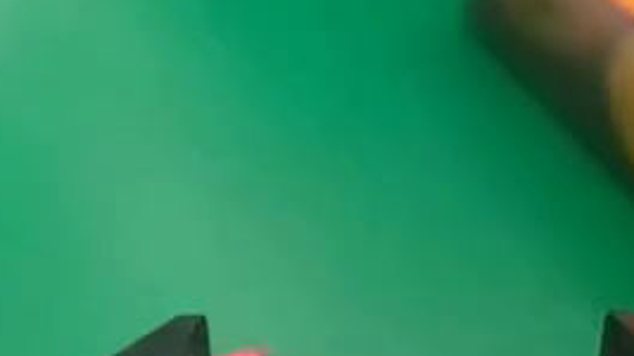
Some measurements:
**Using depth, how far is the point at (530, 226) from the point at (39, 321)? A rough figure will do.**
The point at (530, 226) and the point at (39, 321) are 15 centimetres apart.

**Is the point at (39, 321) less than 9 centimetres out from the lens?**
No

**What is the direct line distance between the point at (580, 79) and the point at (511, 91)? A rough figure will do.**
Straight-line distance, the point at (580, 79) to the point at (511, 91): 4 centimetres.

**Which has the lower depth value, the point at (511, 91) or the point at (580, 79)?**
In the comparison between the point at (511, 91) and the point at (580, 79), the closer to the camera is the point at (580, 79).

